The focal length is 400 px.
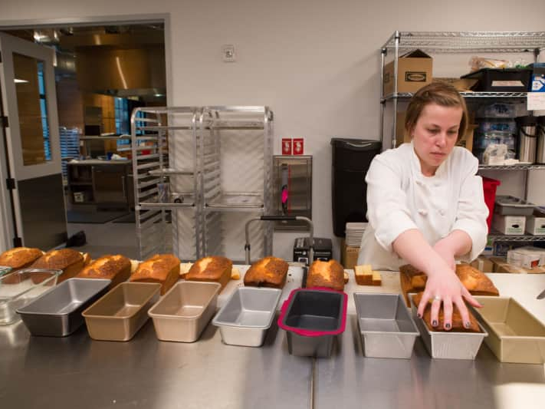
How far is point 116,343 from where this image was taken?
1.04 meters

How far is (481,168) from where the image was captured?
9.54ft

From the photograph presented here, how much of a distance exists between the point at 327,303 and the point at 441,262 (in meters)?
0.32

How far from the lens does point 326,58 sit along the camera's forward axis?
10.8 ft

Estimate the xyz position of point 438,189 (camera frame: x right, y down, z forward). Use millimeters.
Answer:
(644, -57, 1563)

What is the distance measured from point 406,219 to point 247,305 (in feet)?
1.84

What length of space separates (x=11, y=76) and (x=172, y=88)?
1.63 m

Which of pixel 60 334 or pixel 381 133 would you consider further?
pixel 381 133

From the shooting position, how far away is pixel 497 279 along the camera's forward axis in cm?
148

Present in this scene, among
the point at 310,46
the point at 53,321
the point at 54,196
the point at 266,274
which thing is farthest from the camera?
the point at 54,196

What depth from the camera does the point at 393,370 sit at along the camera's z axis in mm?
917

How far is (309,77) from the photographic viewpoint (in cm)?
334

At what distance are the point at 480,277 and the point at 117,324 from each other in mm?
1034

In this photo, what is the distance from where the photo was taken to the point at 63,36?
16.7ft

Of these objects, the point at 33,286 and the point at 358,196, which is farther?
the point at 358,196

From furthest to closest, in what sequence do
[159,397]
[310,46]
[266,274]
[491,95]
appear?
[310,46], [491,95], [266,274], [159,397]

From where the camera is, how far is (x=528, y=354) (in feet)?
3.05

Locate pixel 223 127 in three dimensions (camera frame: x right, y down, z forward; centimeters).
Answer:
(-41, -65, 341)

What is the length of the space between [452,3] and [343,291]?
290 centimetres

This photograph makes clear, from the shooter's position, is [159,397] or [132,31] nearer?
[159,397]

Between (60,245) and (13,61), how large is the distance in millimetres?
1995

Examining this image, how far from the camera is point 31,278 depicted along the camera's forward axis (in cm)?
121

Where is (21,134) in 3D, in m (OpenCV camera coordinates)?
(-2.44, -0.68, 3.95)
